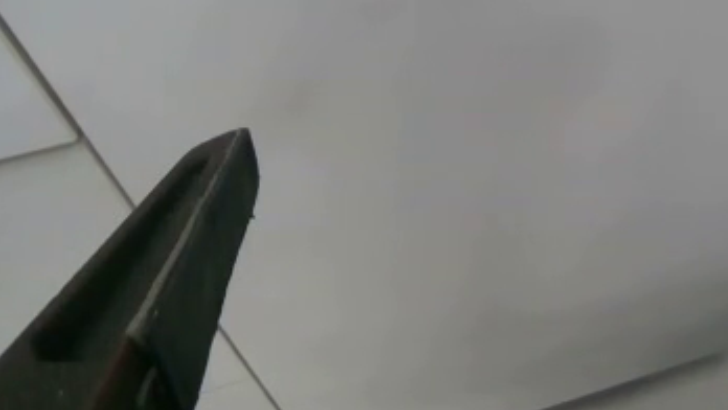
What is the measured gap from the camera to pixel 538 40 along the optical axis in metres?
0.242

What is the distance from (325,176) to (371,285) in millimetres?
95

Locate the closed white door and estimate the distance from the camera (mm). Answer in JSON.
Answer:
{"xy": [486, 67], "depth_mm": 247}

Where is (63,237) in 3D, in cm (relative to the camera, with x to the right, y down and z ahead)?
(-11.0, 1.2, 27.4)

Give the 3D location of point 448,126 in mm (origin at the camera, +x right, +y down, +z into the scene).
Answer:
(34, -31, 269)

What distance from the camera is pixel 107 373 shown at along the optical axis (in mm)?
80

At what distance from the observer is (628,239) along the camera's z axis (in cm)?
38.1

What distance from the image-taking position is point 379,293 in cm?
36.3

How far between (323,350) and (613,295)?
0.630 ft

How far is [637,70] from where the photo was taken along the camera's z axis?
0.871ft

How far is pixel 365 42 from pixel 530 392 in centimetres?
40.9

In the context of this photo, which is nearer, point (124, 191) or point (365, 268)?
point (124, 191)

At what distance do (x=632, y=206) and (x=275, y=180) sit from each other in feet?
0.634

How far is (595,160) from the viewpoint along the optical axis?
309 mm

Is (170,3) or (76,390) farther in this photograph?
(170,3)

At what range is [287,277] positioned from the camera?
330 mm

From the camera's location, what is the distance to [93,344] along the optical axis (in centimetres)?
8.7
